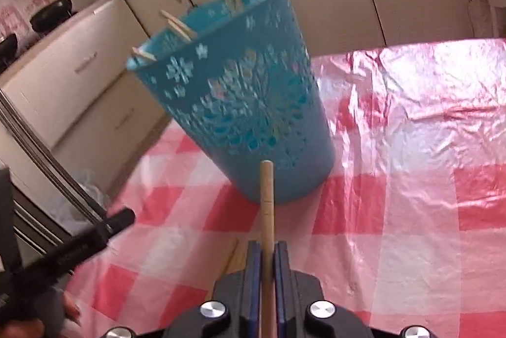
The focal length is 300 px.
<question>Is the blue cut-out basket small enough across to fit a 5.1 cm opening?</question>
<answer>no</answer>
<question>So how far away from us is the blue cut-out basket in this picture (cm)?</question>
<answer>17.5</answer>
